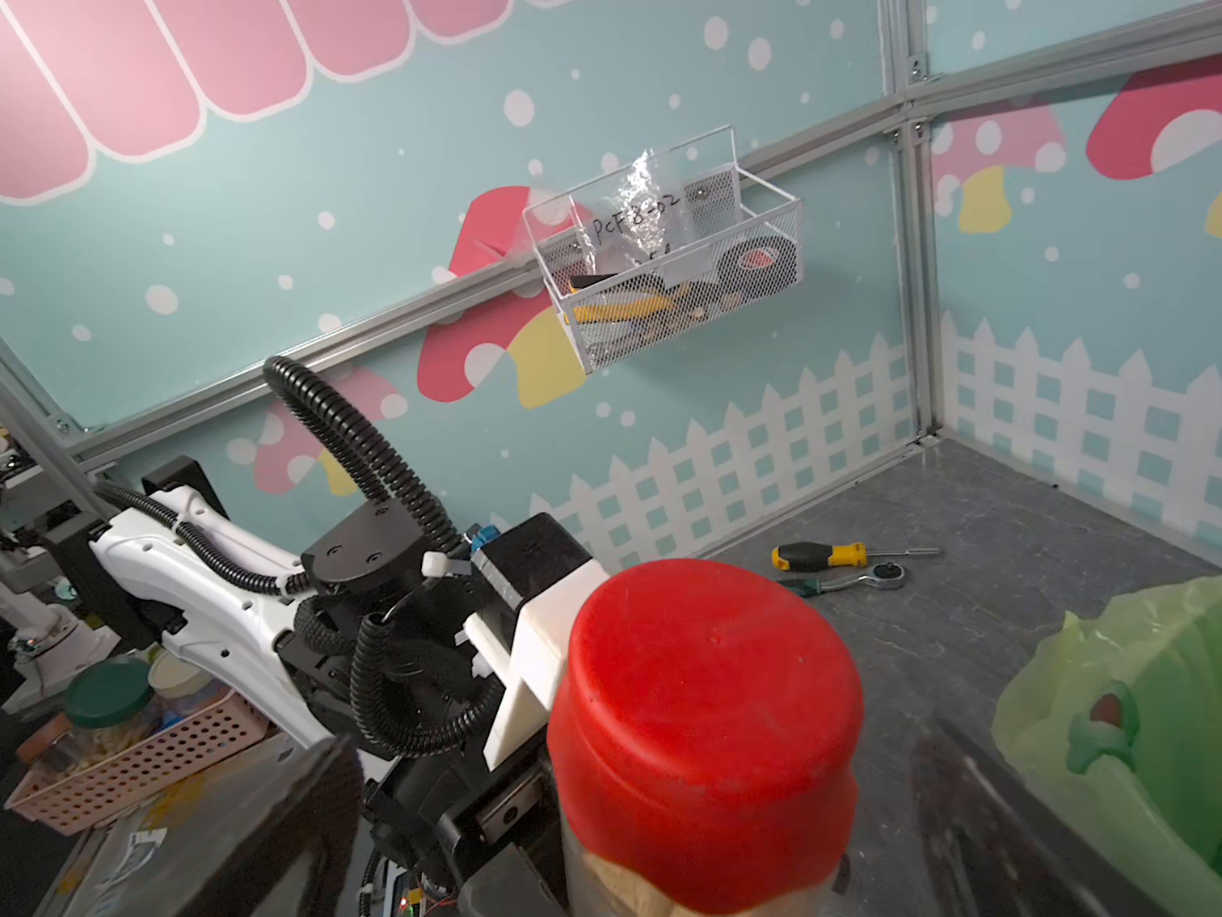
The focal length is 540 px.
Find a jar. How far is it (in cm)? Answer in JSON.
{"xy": [110, 699], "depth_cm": 65.4}
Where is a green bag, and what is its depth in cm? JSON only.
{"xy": [1203, 722], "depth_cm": 21.7}
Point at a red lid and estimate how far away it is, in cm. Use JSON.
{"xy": [708, 705], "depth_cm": 10.2}
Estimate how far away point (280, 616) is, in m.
0.349
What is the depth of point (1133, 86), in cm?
47.2
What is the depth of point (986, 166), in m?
0.625
